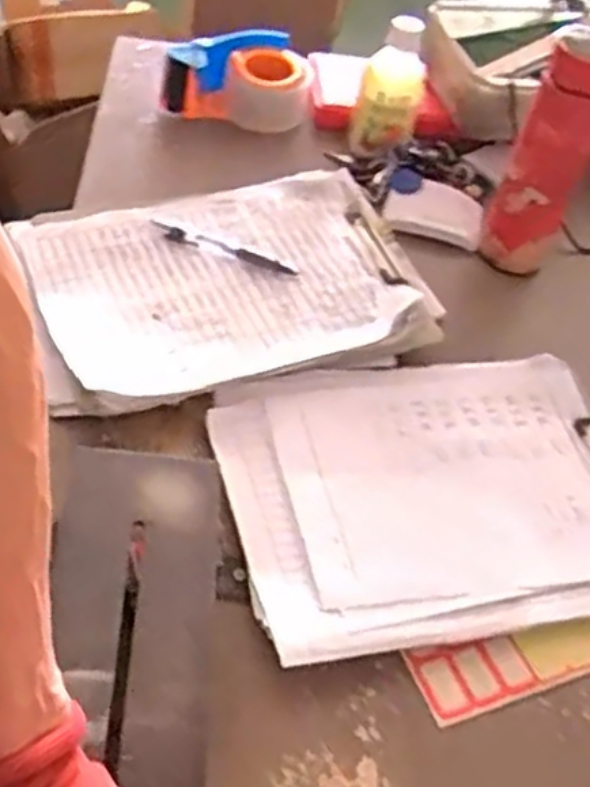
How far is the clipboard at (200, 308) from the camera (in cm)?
79.3
